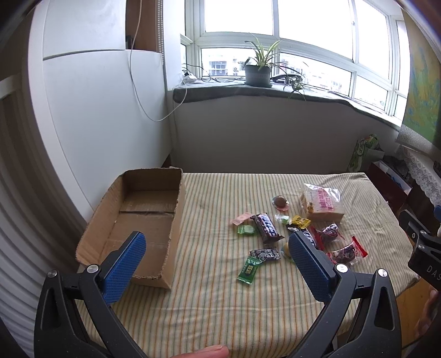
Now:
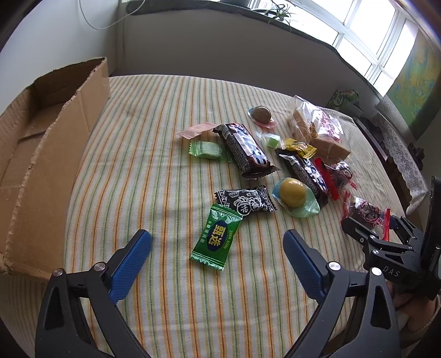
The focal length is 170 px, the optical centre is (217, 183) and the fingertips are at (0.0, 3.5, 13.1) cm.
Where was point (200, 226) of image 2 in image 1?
[242, 266]
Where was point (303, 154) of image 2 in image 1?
[301, 226]
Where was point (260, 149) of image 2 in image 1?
[274, 228]
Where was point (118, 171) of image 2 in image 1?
[201, 241]
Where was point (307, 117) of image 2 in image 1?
[308, 198]
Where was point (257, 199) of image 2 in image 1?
[269, 253]
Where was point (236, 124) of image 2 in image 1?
[262, 214]
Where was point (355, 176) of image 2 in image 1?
[352, 229]
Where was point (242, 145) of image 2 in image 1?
[264, 227]
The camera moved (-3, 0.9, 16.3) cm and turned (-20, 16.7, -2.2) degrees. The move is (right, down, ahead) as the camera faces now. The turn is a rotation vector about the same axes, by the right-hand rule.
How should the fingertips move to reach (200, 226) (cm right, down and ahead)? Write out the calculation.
In image 1: (242, 266)
Lens distortion: too large to triangulate
Depth by eye ≈ 12.3 cm
Right of the camera = (x - centre x) * depth / focal length = (200 - 217) * 12.3 / 170 = -1.2 cm
Down from the camera = (y - centre y) * depth / focal length = (226 - 183) * 12.3 / 170 = 3.1 cm
From the fingertips = (right, down, depth) - fingertips = (-1.2, 3.1, 12.3) - (0.0, 3.5, 13.1) = (-1.2, -0.4, -0.8) cm
Between the fingers? yes
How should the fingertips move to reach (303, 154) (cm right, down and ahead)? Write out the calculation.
In image 1: (301, 226)
Lens distortion: too large to triangulate
Depth by eye ≈ 17.3 cm
Right of the camera ≈ 9.7 cm
Down from the camera ≈ -3.3 cm
From the fingertips = (right, down, depth) - fingertips = (9.7, -3.3, 17.3) - (0.0, 3.5, 13.1) = (9.7, -6.8, 4.2) cm
Between the fingers? no
